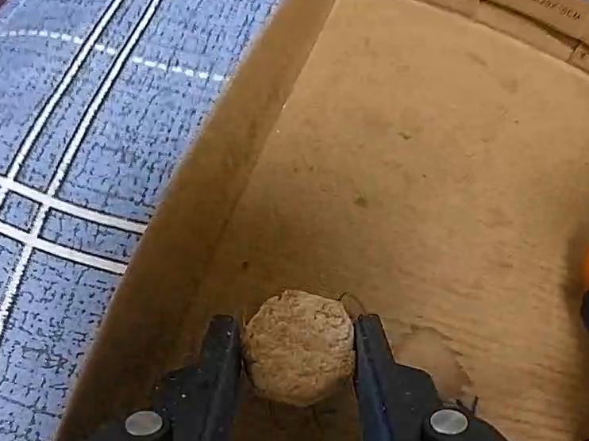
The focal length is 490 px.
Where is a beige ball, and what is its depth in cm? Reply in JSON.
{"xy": [300, 355], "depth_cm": 10.9}
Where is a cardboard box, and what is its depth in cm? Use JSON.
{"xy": [433, 127], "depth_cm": 18.4}
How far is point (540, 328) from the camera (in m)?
0.145
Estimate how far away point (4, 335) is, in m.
0.120
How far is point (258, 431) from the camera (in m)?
0.121
